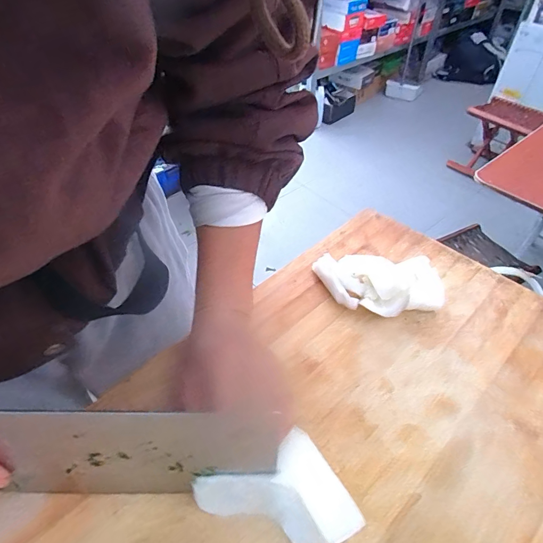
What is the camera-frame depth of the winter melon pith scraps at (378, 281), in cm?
35.9
